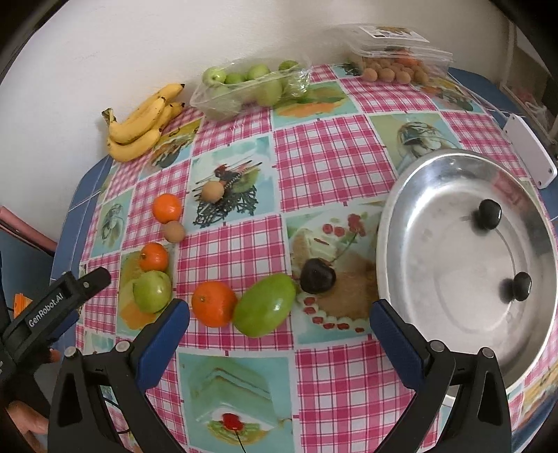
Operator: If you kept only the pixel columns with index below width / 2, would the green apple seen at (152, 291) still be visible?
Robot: Yes
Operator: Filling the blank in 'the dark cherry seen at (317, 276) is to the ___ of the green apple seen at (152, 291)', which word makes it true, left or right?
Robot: Right
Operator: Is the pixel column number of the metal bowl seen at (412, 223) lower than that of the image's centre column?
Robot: No
